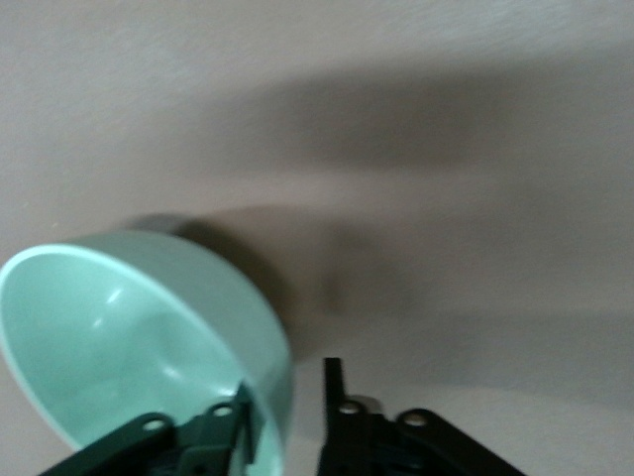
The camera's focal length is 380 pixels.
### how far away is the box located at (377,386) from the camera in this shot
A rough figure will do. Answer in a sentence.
This photo doesn't show any box.

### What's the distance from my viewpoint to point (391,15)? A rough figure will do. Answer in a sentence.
The depth is 4 in.

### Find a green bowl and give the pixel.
(120,328)

